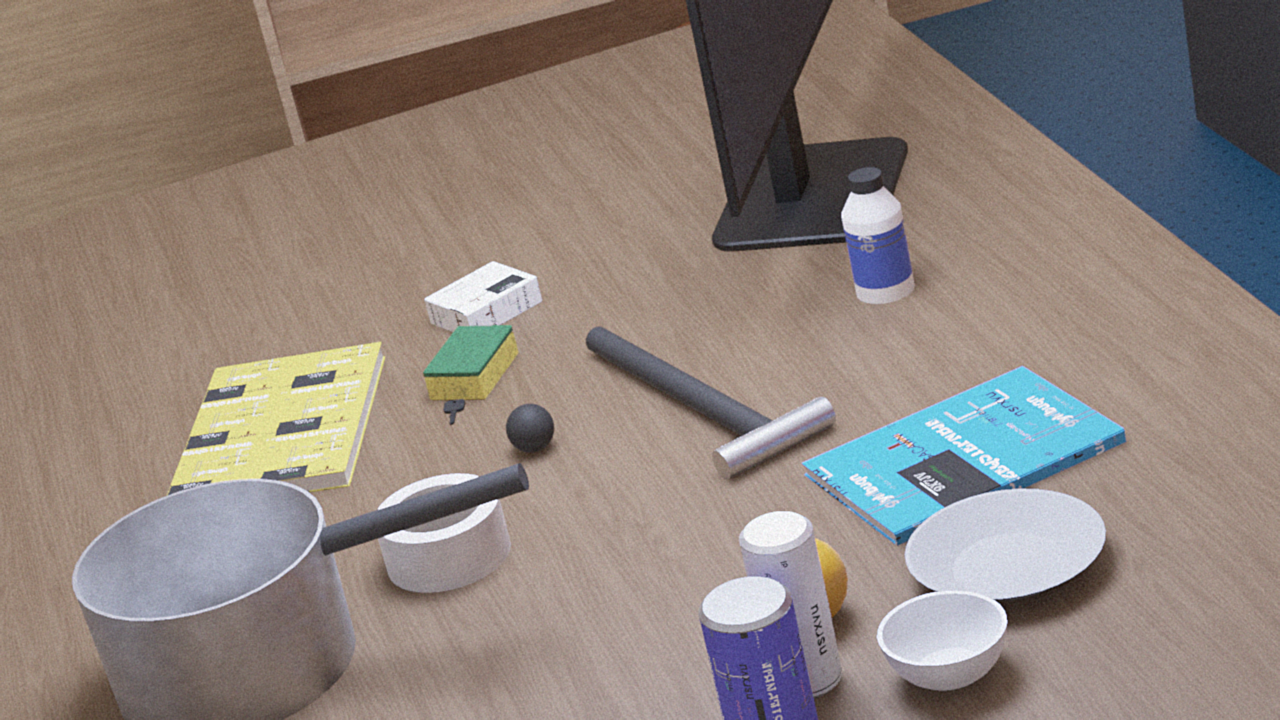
how far away is the bowl located at x=943, y=638 from the camera in this shot
Round it. Reply in plain English.
About 205cm from the camera.
Of the two, pixel x=328, y=21 and the book located at x=284, y=420, which is closest to the camera? Reply in plain English.
The book located at x=284, y=420 is nearer.
What is the true 3D distance from the book located at x=284, y=420 to the bowl located at x=943, y=638? Round it. Reply in plain English.
Around 76cm.
